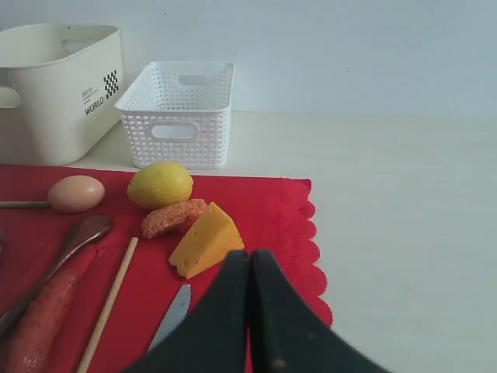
Reading the image from its left edge, does the lemon come later than the egg @ (x=76, y=193)? Answer in JSON.
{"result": "yes"}
From which side of the photo should a sideways-moving cover start so that the egg @ (x=76, y=193) stays visible longer than the lemon, right or left? Answer in JSON.
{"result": "right"}
If you faced the camera, which of your ears, right or left, would be nearer to the basket @ (x=159, y=130)? Answer in JSON.
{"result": "right"}
